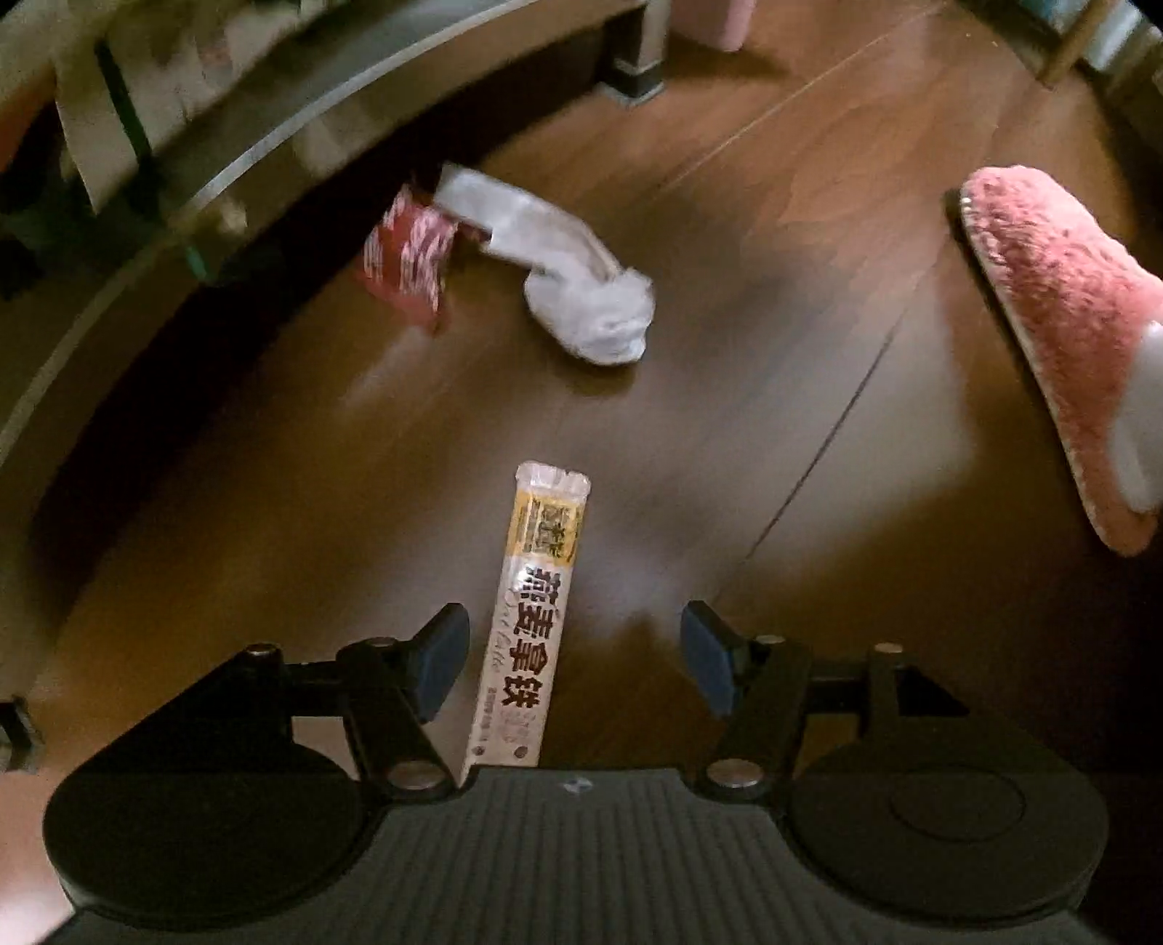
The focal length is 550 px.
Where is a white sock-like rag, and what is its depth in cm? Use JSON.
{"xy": [568, 276], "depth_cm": 21.7}
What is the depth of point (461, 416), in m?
0.220
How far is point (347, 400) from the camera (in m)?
0.220
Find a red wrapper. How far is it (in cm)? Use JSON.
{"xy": [408, 262], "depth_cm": 22.5}
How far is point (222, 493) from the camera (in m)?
0.208
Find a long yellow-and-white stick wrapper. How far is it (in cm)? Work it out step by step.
Pixel: (534, 618)
Opposite edges: (493, 616), (562, 628)
Size in pixels = sqrt((562 - 493)**2 + (628 - 616)**2) = 70 px
Physical size ~ 2.6 cm
Distance = focal length * physical size / size in pixels = 550 * 2.6 / 70 = 20.4 cm
